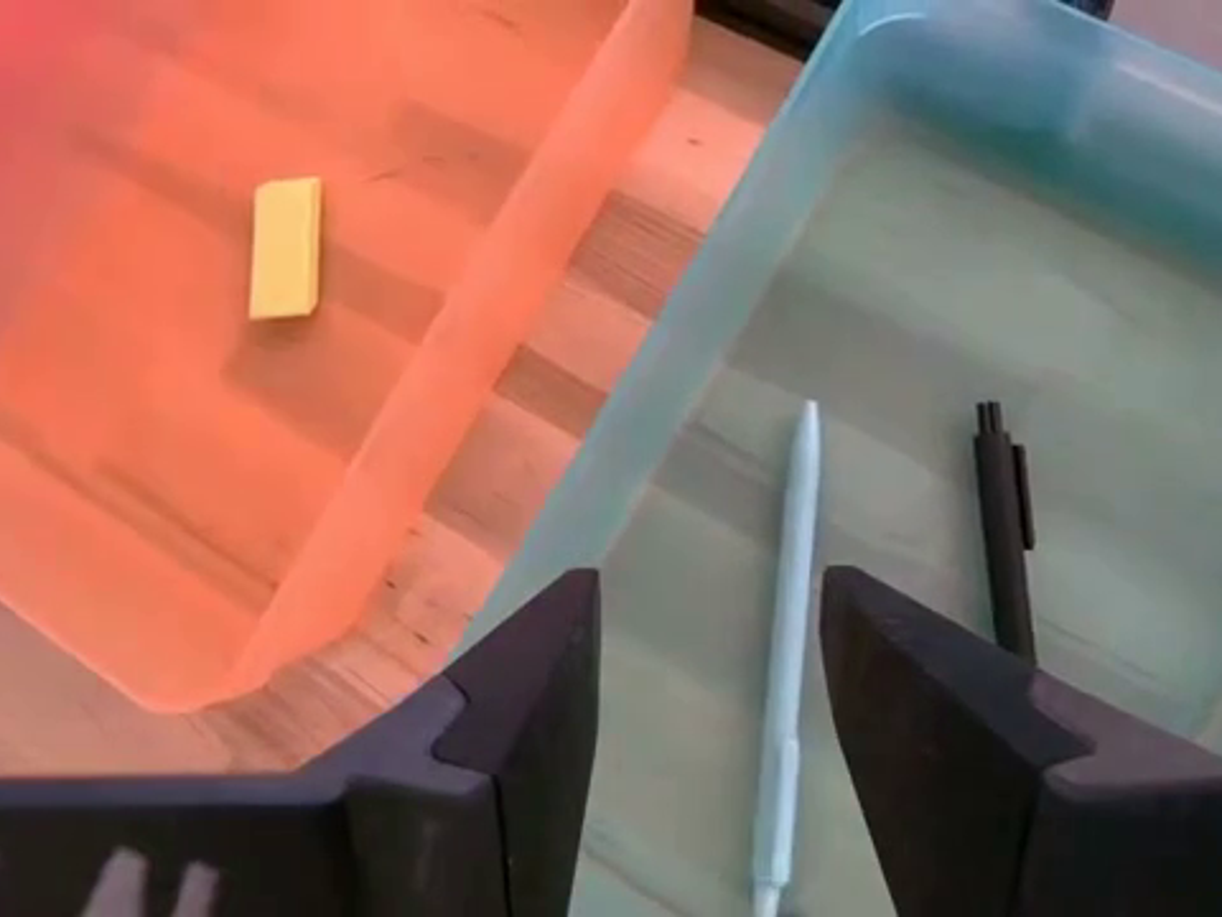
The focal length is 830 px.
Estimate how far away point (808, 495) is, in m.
0.24
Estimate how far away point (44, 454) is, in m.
0.28
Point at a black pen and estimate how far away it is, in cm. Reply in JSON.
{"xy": [999, 520], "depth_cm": 23.3}
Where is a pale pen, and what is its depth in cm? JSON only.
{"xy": [787, 635], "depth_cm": 23.9}
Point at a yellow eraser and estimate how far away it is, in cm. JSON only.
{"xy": [288, 248], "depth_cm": 26.9}
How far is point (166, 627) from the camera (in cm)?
26.6
